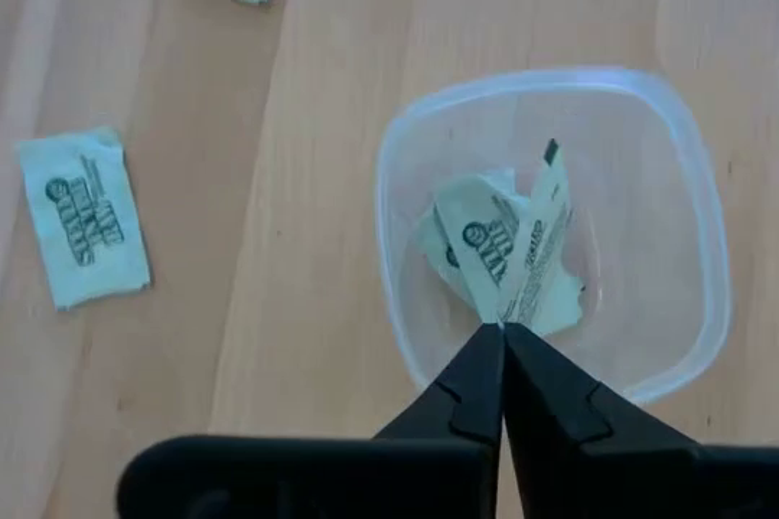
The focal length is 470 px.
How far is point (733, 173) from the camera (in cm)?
17.6
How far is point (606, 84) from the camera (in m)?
0.177
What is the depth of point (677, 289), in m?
0.171
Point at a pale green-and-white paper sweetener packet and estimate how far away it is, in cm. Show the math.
Location: (78, 186)
Edges: (66, 134), (101, 296)
Size in pixels = √((101 - 66)² + (296 - 134)²) = 166 px
Actual size ≈ 6.0 cm
Distance from the camera = focal length × actual size / size in pixels = 470 × 6.0 / 166 = 17.0 cm
